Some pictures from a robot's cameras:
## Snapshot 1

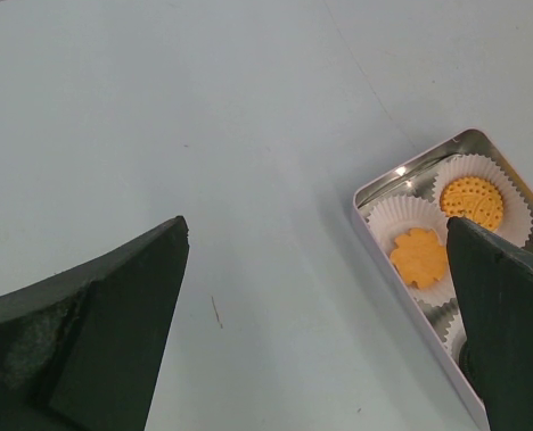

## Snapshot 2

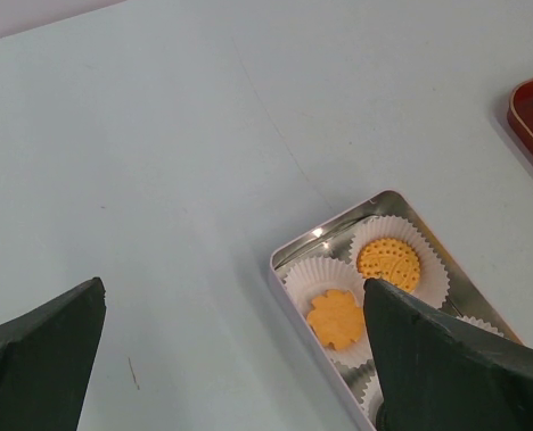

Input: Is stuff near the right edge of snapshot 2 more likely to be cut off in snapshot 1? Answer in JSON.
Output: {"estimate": "yes"}
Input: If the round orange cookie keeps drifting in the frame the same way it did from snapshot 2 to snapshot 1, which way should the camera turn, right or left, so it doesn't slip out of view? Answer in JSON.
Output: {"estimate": "right"}
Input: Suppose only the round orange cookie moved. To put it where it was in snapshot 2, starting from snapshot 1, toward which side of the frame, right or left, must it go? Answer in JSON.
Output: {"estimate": "left"}
